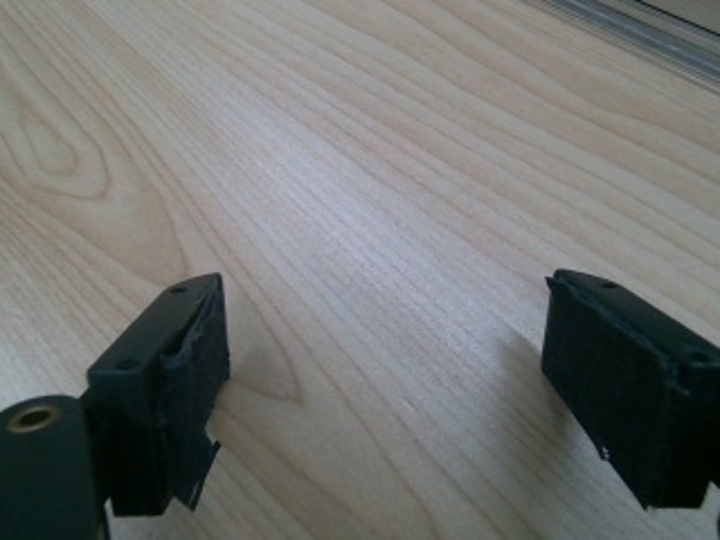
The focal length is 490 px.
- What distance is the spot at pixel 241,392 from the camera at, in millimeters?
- 103mm
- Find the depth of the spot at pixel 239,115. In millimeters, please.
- 144mm
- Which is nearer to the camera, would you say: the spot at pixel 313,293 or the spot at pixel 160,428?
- The spot at pixel 160,428
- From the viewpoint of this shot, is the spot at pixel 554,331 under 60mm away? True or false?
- False
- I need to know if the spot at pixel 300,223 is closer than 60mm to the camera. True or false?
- False
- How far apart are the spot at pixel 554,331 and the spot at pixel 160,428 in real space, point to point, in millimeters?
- 69mm
